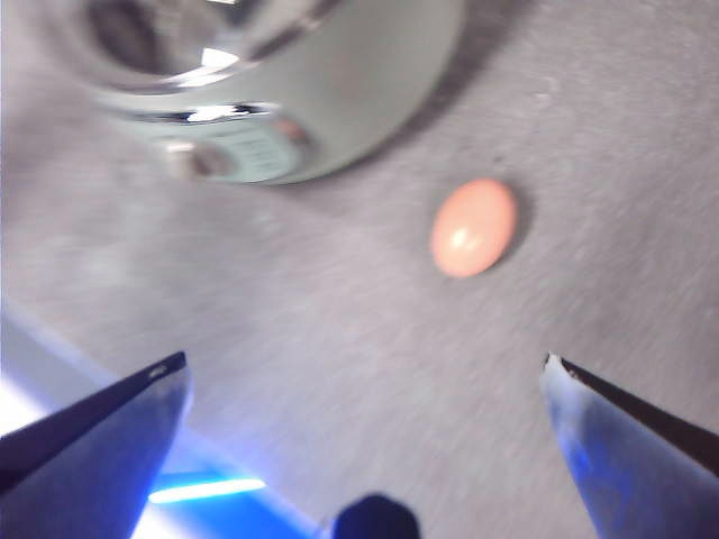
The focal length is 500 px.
### Depth comparison between the spot at x=66, y=412 and the spot at x=401, y=293: which is farther? Use a full sentence.
Of the spot at x=66, y=412 and the spot at x=401, y=293, the one sitting further away is the spot at x=401, y=293.

### What depth would a depth sensor at the camera report for the spot at x=664, y=309, in cm? Use a full sentence.
The distance between the lens and the spot at x=664, y=309 is 27.8 centimetres.

### Which object lies further away from the lens, the spot at x=436, y=181 or the spot at x=684, y=338? Use a full sentence.
Between the spot at x=436, y=181 and the spot at x=684, y=338, the greater distance from the camera belongs to the spot at x=436, y=181.

### Need depth of the spot at x=39, y=445 from the camera. Answer in cm. Tell me briefly.
The spot at x=39, y=445 is at a depth of 6.5 centimetres.

### Tell me the distance from the camera to the spot at x=499, y=277. Answer in cm. Use a full sentence.
The distance between the lens and the spot at x=499, y=277 is 30.9 centimetres.

### How far are the spot at x=401, y=293 and the spot at x=66, y=412 from each other, in cm? Use a full sentence.
In the real scene, the spot at x=401, y=293 and the spot at x=66, y=412 are separated by 26.0 centimetres, point to point.

